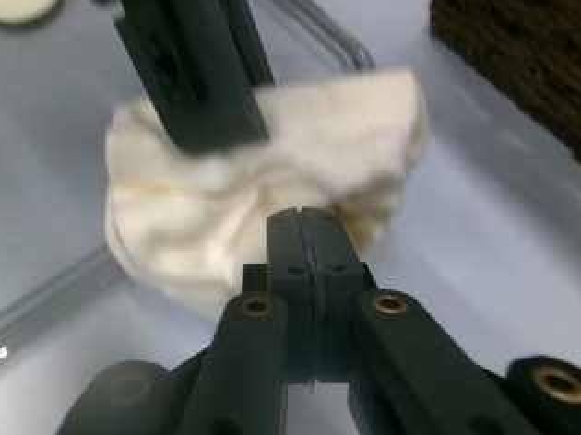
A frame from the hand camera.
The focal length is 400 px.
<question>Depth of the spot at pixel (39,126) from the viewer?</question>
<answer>15.4 cm</answer>
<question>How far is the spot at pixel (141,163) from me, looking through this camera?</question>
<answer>9.5 cm</answer>
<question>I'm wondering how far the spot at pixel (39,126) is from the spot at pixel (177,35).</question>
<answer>10.3 cm</answer>
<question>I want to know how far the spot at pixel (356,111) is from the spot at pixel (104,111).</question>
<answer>11.4 cm</answer>
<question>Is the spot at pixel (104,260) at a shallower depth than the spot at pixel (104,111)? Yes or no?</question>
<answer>Yes</answer>
